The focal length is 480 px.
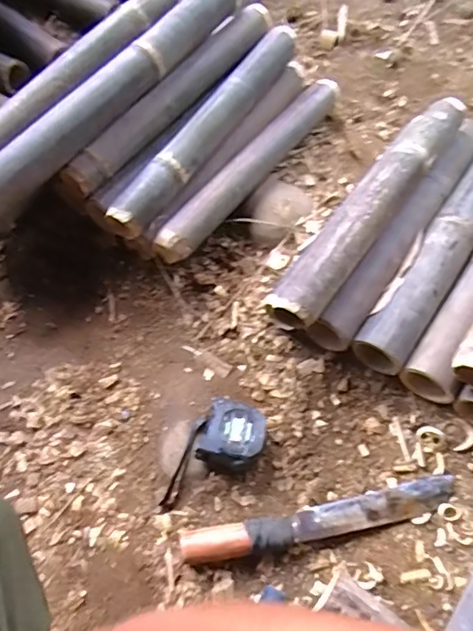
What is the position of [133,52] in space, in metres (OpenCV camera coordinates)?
(-0.157, -0.399, 0.726)

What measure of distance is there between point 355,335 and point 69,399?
0.407 m

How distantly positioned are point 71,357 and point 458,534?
0.565m

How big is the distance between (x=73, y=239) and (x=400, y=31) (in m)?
0.796

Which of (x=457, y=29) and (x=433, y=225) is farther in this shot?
(x=457, y=29)

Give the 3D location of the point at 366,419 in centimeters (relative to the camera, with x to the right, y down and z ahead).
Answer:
(17.9, 14.2, 65.9)

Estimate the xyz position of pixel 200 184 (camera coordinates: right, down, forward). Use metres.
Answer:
(-0.059, -0.211, 0.772)

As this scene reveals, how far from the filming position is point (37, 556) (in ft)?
1.939

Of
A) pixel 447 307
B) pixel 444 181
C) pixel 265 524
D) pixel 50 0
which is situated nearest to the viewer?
pixel 265 524

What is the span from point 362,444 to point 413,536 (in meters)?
0.122

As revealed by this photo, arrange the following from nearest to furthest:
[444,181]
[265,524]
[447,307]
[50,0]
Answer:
[265,524], [447,307], [444,181], [50,0]

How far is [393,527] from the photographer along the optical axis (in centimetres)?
59.3

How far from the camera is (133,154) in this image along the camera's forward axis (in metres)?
0.749

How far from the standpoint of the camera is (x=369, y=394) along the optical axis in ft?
2.207

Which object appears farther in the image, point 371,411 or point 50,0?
point 50,0

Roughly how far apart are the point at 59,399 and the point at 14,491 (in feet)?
0.424

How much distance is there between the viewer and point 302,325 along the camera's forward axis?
0.618 meters

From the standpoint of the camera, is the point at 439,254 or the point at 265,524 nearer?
the point at 265,524

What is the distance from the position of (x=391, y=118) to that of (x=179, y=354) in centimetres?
61.5

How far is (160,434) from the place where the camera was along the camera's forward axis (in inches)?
25.61

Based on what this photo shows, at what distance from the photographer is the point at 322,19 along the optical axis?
3.303 ft

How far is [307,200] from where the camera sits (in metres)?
0.814

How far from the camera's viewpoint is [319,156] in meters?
0.867
